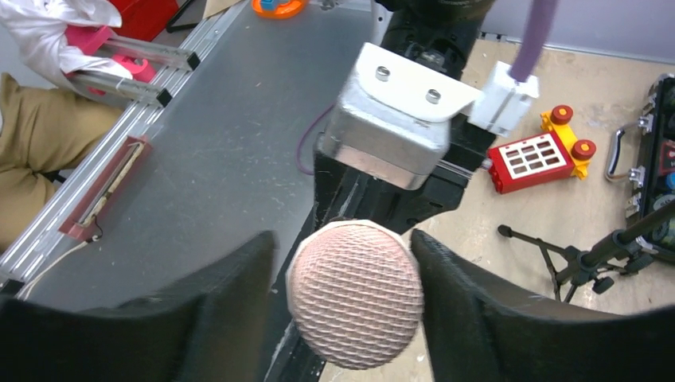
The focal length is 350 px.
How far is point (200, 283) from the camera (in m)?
0.085
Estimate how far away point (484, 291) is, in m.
0.083
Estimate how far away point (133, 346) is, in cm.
4.6
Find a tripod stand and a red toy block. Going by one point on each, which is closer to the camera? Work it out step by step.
Tripod stand: at (617, 247), depth ≈ 30.0 cm
Red toy block: at (532, 162), depth ≈ 48.5 cm
Depths: 30.0 < 48.5
Closer: tripod stand
